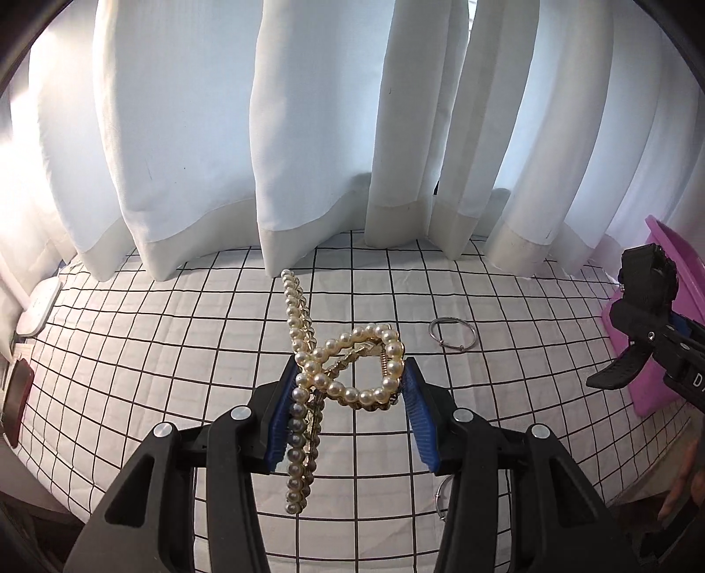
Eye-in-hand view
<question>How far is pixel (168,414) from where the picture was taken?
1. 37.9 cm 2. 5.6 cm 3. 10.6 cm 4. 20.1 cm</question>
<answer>4</answer>
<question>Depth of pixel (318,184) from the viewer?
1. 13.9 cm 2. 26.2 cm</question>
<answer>2</answer>
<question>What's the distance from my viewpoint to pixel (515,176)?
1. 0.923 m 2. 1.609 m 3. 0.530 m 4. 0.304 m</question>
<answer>4</answer>
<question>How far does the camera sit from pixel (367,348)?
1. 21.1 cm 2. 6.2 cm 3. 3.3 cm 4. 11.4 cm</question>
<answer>4</answer>
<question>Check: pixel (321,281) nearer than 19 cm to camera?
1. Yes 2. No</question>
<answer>2</answer>
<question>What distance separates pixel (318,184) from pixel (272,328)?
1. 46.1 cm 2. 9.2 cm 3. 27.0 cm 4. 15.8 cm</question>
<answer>4</answer>
